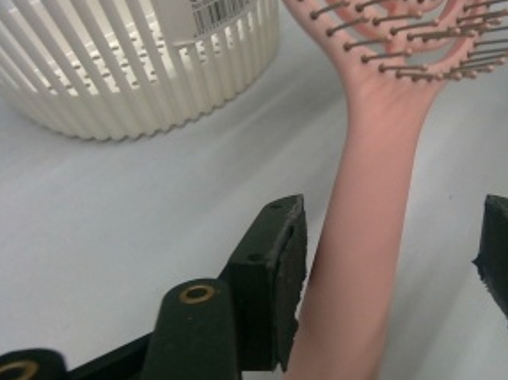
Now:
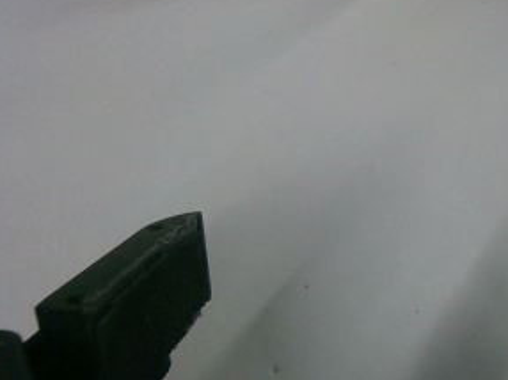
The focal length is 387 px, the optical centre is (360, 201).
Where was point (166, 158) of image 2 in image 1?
out of view
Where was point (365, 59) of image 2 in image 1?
hidden
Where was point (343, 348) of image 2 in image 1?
out of view
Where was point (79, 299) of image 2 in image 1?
on the gripper
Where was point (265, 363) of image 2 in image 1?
out of view
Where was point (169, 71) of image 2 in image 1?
[57, 263]
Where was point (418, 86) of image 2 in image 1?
hidden
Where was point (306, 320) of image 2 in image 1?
out of view
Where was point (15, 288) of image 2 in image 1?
out of view
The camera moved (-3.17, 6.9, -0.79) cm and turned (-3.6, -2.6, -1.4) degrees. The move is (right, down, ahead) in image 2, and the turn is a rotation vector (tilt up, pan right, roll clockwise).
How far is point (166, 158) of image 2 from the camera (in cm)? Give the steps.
Same point in image 1: out of view, so can't triangulate
Estimated depth ≈ 14.5 cm
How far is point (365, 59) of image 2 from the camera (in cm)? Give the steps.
Same point in image 1: hidden, so can't triangulate
Estimated depth ≈ 17.9 cm
